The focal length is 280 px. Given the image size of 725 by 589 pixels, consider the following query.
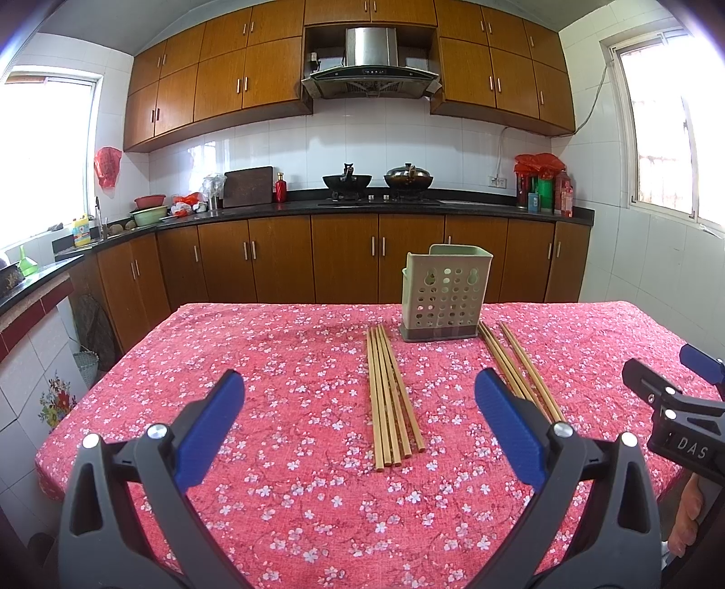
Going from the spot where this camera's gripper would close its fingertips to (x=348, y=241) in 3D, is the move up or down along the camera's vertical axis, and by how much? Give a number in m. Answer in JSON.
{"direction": "up", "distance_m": 0.341}

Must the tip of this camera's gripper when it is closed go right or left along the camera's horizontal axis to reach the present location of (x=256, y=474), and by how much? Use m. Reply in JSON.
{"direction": "left", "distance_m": 0.096}

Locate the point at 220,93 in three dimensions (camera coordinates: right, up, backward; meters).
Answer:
(-0.970, 1.404, -1.362)

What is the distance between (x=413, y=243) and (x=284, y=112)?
1324 millimetres

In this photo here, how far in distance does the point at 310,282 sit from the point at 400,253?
561 millimetres

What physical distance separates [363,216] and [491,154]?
4.223ft

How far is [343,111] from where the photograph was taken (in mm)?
1762

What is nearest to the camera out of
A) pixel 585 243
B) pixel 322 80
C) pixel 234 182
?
pixel 322 80

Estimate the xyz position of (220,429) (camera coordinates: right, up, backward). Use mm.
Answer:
(-51, -48, -83)

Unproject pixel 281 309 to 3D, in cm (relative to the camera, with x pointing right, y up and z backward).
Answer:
(-16.1, -2.7, -55.0)

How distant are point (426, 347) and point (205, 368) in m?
0.336

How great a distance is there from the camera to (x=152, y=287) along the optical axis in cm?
152.3

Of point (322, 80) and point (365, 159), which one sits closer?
point (322, 80)

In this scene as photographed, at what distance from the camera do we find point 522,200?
182.7cm

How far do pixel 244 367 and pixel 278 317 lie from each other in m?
0.164

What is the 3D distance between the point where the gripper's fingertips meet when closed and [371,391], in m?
0.208

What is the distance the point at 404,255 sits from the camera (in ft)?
5.193

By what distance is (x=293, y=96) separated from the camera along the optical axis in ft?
4.605

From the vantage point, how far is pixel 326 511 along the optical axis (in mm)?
177

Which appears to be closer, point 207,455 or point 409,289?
point 207,455

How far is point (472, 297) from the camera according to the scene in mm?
415

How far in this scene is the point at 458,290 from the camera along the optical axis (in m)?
0.407

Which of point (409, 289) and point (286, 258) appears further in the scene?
point (286, 258)

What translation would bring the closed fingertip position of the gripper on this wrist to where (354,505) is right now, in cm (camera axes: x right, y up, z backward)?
(-0.5, -14.0, -5.3)

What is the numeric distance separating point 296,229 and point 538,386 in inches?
57.43

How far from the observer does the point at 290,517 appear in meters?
0.169

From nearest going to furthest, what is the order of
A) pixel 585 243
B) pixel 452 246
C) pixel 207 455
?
pixel 207 455
pixel 452 246
pixel 585 243
